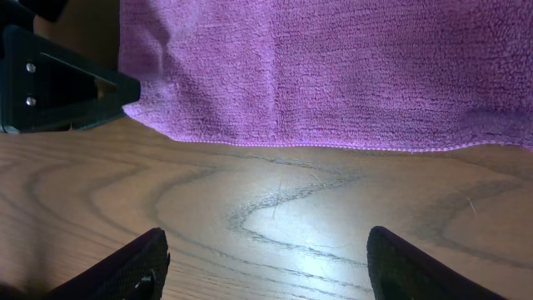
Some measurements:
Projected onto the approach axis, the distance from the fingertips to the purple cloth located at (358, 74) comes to 0.104 metres.
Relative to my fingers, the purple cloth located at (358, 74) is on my right.
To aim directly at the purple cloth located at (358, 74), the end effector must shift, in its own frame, up.
